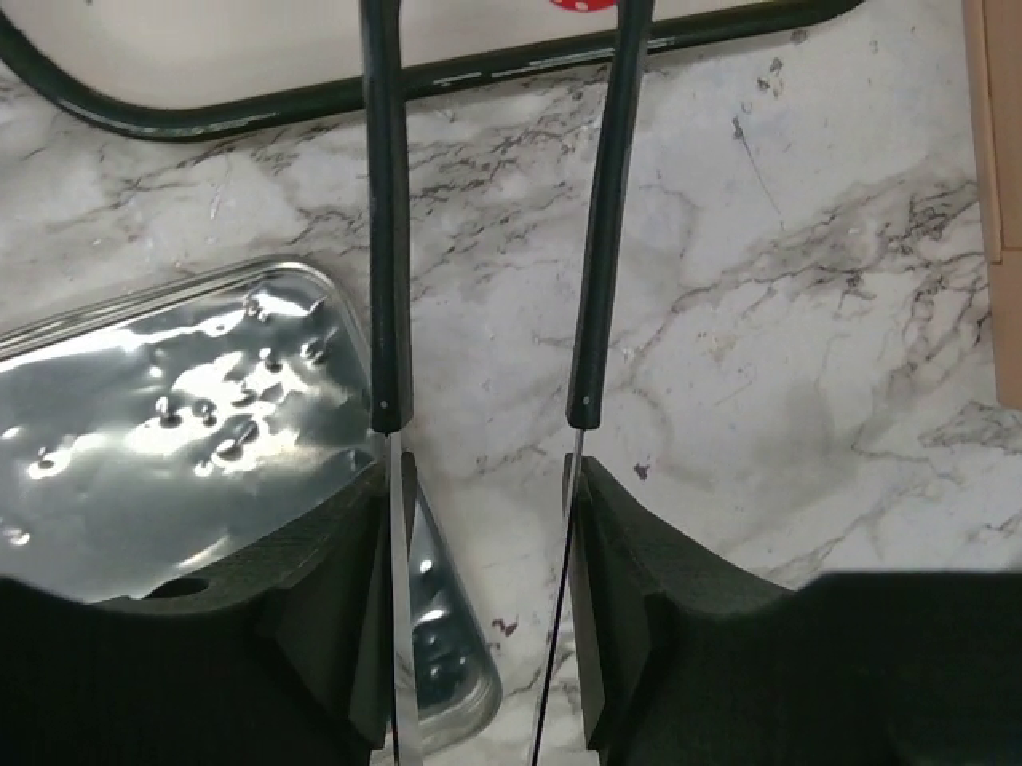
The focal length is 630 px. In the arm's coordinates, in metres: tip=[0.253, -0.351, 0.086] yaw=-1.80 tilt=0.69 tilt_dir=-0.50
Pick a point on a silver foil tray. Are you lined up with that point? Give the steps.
Silver foil tray: at (179, 418)
Spot straight below the gripper: (453, 406)
Offset right in the picture ~ -0.086 m
Offset up in the picture ~ -0.001 m
Picture right, in the arm's axes = (cos(yaw), sin(yaw)) = (cos(-1.80), sin(-1.80)) = (-0.227, -0.974)
Picture up, in the arm's axes = (-sin(yaw), cos(yaw)) = (0.974, -0.227)
Move = offset right * picture right + offset up * picture up = -0.086 * (-0.227, -0.974) + (-0.001) * (0.974, -0.227) = (0.019, 0.084) m
Goal = tip + move = (0.253, -0.351) + (0.019, 0.084) = (0.272, -0.267) m
Length of the move = sqrt(0.019**2 + 0.084**2) = 0.086 m
Lined up (within 0.02 m)? 0.086 >= 0.02, so no
